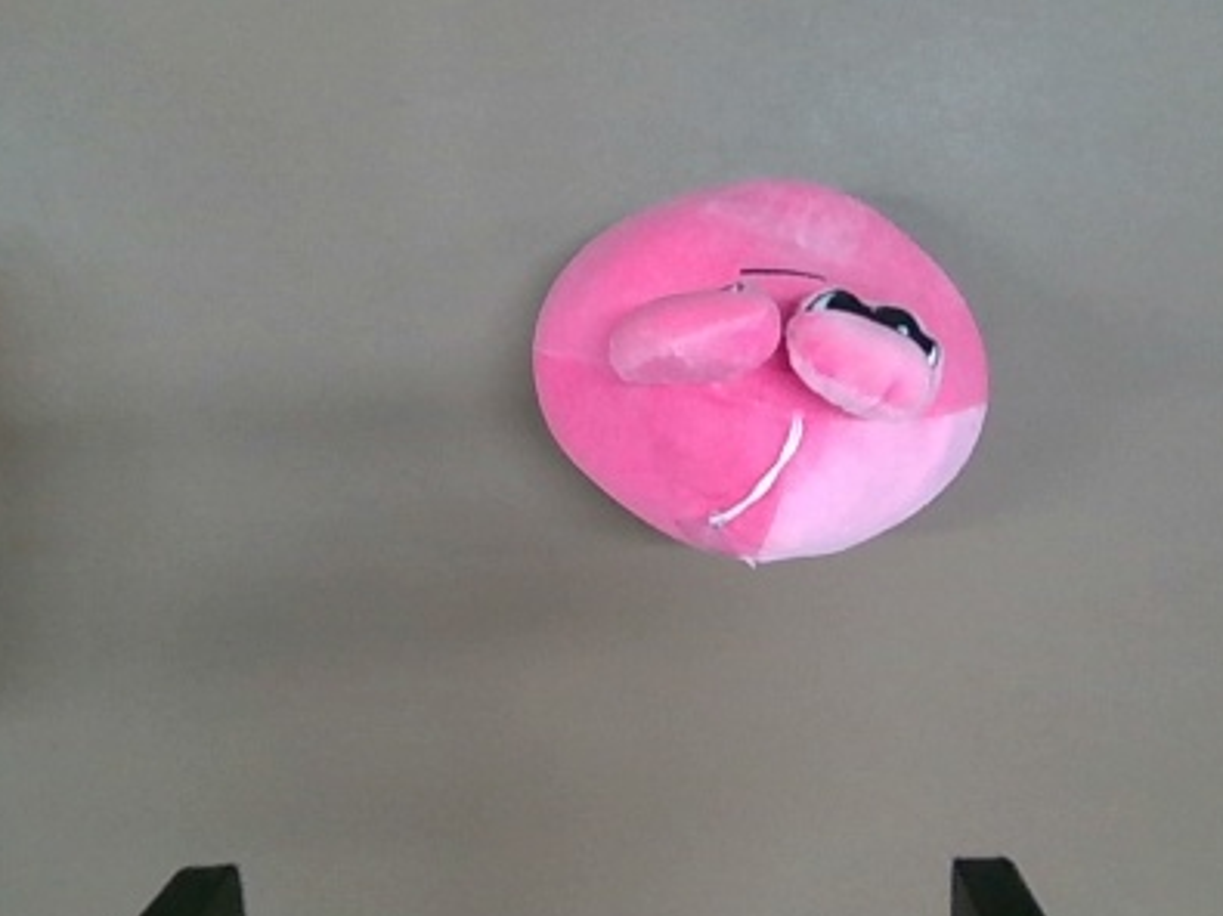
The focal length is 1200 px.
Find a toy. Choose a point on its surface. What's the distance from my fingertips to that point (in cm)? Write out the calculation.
Where the fingertips would meet: pixel (600, 883), depth ≈ 16.4 cm
Toy: pixel (757, 363), depth ≈ 41.2 cm
Ahead = object depth − fingertip depth = 41.2 − 16.4 = 24.8 cm
Right of the fingertips ≈ 3.7 cm
Down from the fingertips ≈ -8.8 cm
Distance = √(ahead² + right² + down²) = √(24.8² + 3.7² + (-8.8)²) = 26.6 cm
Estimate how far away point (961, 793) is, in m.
0.614
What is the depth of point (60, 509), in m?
0.598
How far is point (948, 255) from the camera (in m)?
0.564
